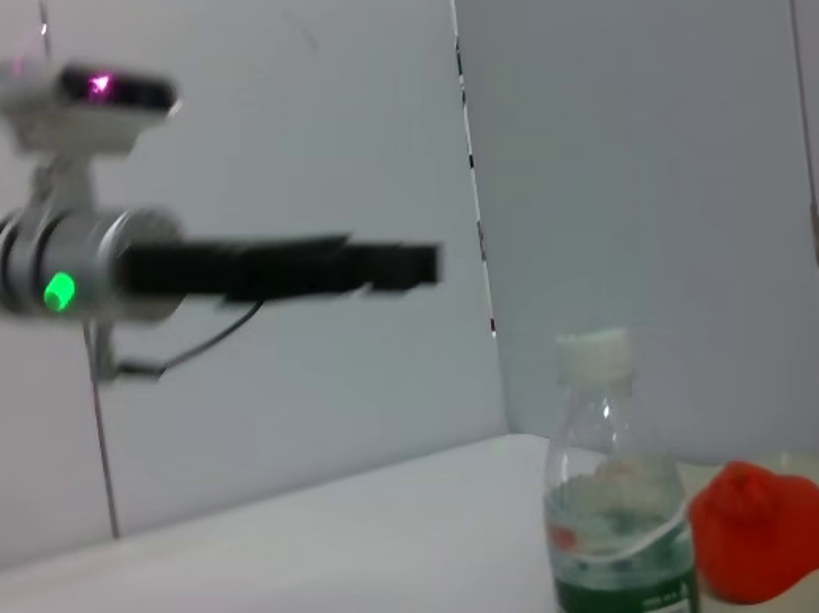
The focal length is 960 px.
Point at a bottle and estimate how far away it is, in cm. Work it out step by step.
Location: (617, 525)
Edge pixels: (545, 485), (675, 468)
Size in pixels = sqrt((675 - 545)^2 + (485 - 468)^2) = 131 px
True size: about 5.6 cm
Distance from the camera = focal length * true size / size in pixels = 960 * 5.6 / 131 = 41.0 cm
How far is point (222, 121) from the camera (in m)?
0.925
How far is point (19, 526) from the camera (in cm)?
81.9
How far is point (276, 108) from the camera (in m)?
0.950
